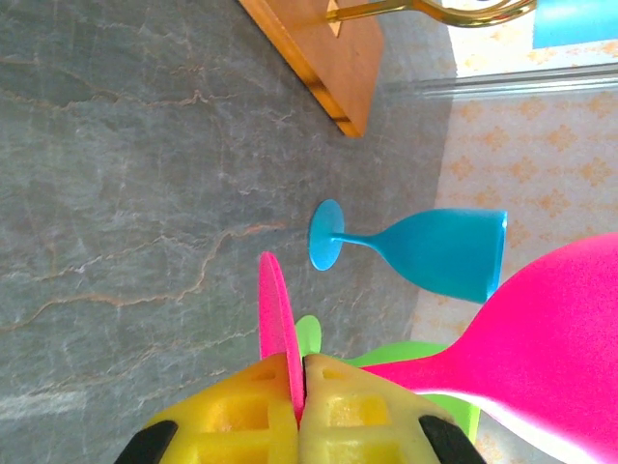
Query: The point at (333,123) is how far from the camera? Use inches. No need to be exact.
Result: Roughly 15 in.
Query: How long would a straight line from the point at (379,279) to the point at (333,123) be? Use inches. No need to be exact.
Result: 10 in
Query: If you stretched a string from the point at (82,226) straight to the point at (152,92), how long would it be? Use inches. No need to be exact.
Result: Estimated: 3 in.
Query: Distance of the point at (82,226) from the lens? Use inches. No need to be exact.
Result: Roughly 7 in from the viewpoint.
